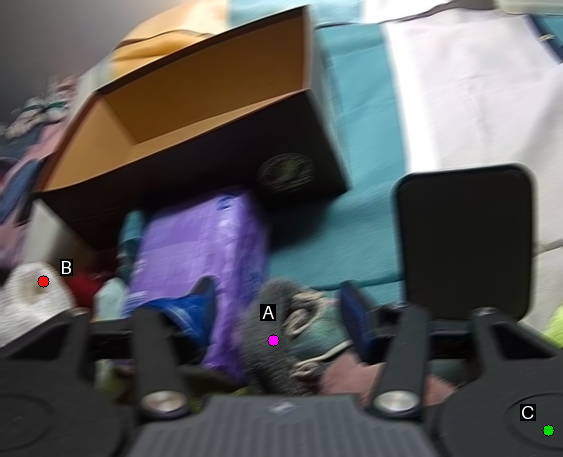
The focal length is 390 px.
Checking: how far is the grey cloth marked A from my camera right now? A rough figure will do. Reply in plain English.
Roughly 9 in from the viewpoint.

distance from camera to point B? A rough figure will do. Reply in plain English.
About 11 in from the camera.

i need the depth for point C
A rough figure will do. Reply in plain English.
I'd estimate 2 in.

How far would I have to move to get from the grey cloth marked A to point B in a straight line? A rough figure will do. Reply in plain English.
The distance is about 8 in.

